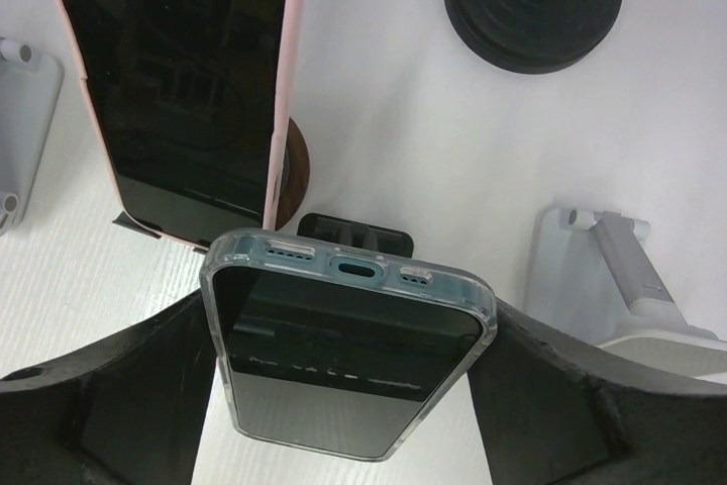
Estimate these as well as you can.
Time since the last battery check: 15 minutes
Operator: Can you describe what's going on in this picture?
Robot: A gripper with dark fingers is holding a phone in a clear case above a white surface. Another phone with a pink edge is propped up nearby, and its screen is dark. Around them are grey hinged stands and a round black object.
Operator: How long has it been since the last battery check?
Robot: It has been 15 minutes since the last battery check.
Operator: What's the distance to the small black phone stand near column 354, row 230 from the camera position? Report lengths in cm. Number only.
Robot: 24.1
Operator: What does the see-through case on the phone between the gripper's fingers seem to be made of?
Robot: Clear plastic or silicone
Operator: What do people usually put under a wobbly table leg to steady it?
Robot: A folded piece of paper or cardboard
